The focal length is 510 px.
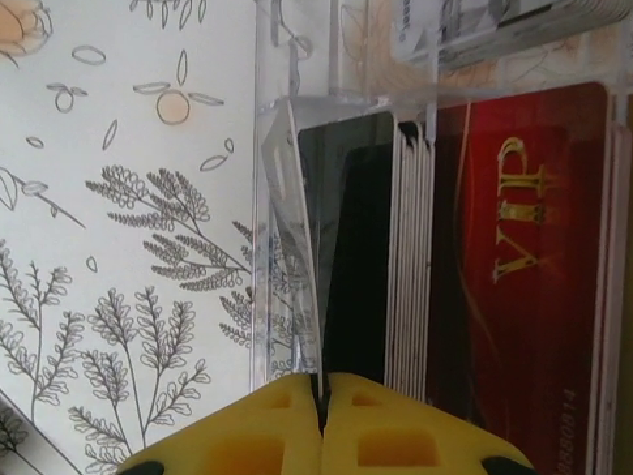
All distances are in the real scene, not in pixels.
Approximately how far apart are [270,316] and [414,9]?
3.64 inches

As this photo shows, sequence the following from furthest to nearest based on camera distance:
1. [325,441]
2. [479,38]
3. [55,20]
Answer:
1. [55,20]
2. [479,38]
3. [325,441]

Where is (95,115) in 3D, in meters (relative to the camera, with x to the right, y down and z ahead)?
(-0.060, -0.033, 0.136)

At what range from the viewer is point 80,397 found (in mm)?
145

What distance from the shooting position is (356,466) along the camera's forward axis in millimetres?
63

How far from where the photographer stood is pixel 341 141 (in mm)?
112

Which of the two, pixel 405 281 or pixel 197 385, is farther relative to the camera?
pixel 197 385

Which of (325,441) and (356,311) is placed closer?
(325,441)

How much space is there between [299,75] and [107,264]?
0.076 meters

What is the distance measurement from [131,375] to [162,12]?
10.2 cm

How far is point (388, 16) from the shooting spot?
0.490ft

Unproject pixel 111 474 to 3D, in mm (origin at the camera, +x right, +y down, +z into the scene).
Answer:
(-59, 68, 149)

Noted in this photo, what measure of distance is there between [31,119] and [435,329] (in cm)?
11.6

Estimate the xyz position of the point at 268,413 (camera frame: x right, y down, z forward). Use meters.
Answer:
(-0.007, 0.026, 0.077)

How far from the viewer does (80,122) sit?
0.136m

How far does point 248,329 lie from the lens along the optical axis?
15.2cm

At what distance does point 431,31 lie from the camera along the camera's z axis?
0.110 m

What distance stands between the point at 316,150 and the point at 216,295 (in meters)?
0.056

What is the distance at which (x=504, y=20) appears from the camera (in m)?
0.091

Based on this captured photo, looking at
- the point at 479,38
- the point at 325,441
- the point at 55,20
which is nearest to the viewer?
the point at 325,441

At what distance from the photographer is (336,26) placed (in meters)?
0.147

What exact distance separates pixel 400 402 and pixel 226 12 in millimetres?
114

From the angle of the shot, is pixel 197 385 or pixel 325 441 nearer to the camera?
pixel 325 441
